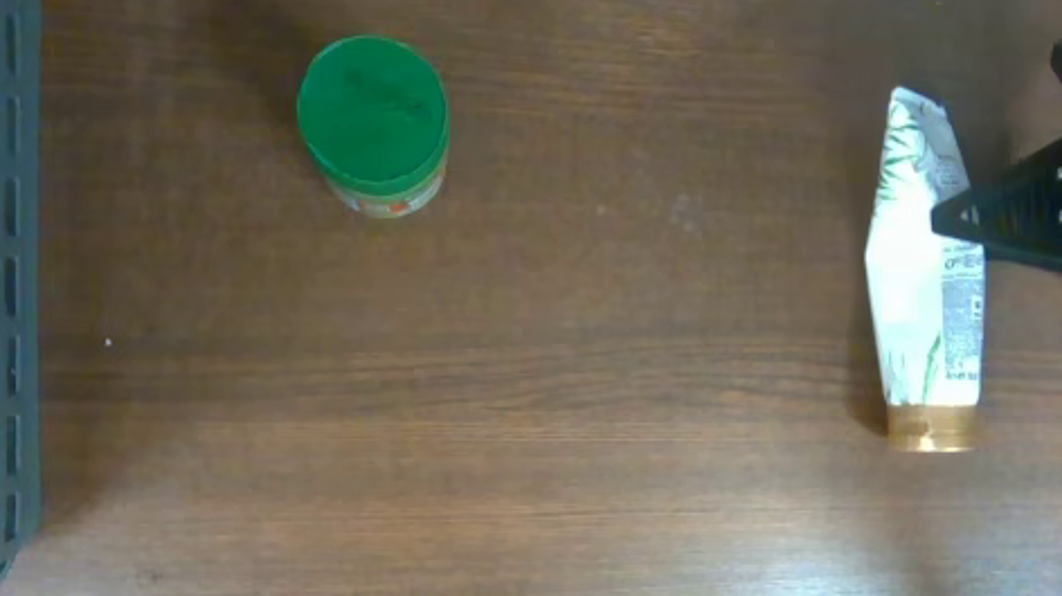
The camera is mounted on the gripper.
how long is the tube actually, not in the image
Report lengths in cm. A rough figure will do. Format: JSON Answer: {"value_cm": 21}
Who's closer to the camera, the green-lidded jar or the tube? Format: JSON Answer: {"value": "green-lidded jar"}
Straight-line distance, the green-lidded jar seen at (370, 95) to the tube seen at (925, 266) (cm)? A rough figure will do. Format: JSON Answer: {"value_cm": 32}
